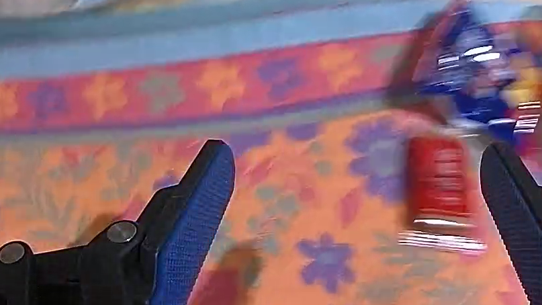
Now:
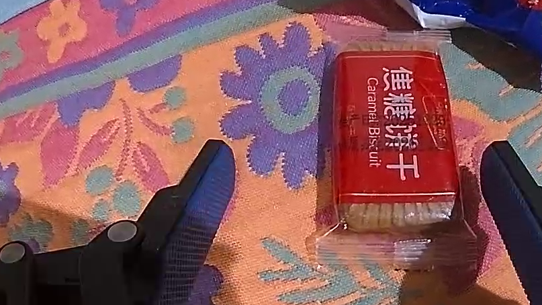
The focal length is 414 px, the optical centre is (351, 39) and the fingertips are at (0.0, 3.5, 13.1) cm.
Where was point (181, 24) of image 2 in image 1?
[319, 103]
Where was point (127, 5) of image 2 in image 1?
[278, 81]
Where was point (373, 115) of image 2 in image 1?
[432, 171]
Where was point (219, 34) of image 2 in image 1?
[344, 113]
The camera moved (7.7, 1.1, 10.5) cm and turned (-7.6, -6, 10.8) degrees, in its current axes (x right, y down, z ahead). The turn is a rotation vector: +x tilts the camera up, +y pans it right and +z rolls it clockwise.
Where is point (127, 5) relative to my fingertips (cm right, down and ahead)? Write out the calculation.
Same point in image 1: (278, 81)
Lens distortion: too large to triangulate
Depth by eye ≈ 15.2 cm
Right of the camera ≈ -9.2 cm
Down from the camera ≈ -1.4 cm
Offset = (right, down, depth) − fingertips = (-9.2, -1.4, 15.2) − (0.0, 3.5, 13.1) = (-9.2, -4.9, 2.1) cm
Would closing now pinch that exact spot? no
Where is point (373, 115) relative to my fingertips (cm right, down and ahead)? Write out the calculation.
Same point in image 1: (432, 171)
Lens distortion: too large to triangulate
Depth by eye ≈ 12.3 cm
Right of the camera = (x − centre x) × depth / focal length = (373 − 351) × 12.3 / 414 = 0.7 cm
Down from the camera = (y − centre y) × depth / focal length = (115 − 39) × 12.3 / 414 = 2.3 cm
Offset = (right, down, depth) − fingertips = (0.7, 2.3, 12.3) − (0.0, 3.5, 13.1) = (0.7, -1.2, -0.8) cm
Would closing now pinch that exact spot? maybe
